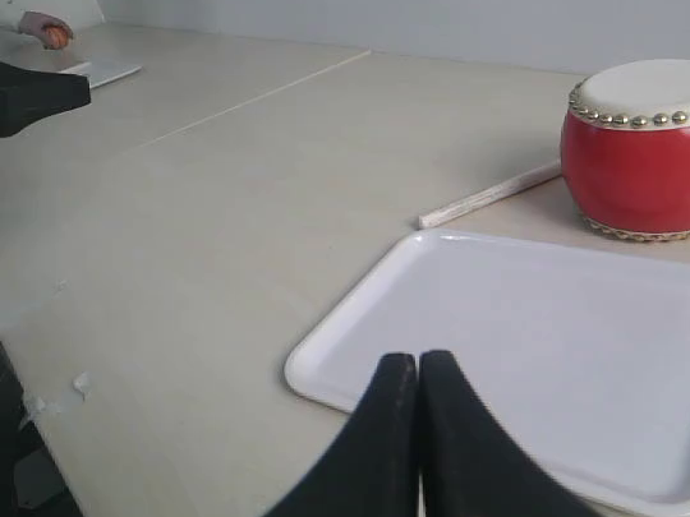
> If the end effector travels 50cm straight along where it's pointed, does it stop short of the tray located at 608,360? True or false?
False
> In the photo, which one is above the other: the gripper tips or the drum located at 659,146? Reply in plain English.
In the photo, the drum located at 659,146 is above the gripper tips.
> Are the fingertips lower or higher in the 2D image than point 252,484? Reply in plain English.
The fingertips are higher in the 2D image.
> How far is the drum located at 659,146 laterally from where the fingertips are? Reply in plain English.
The left/right gap between the gripper fingers and the drum located at 659,146 measures 17.3cm right.
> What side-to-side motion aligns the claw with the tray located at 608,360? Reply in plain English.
The lateral move that lines the hand up with the tray located at 608,360 is 12.3cm right.
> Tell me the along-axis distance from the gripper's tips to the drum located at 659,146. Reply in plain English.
Along the gripper's pointing direction, the drum located at 659,146 lies ahead of the fingertips by 31.8cm.
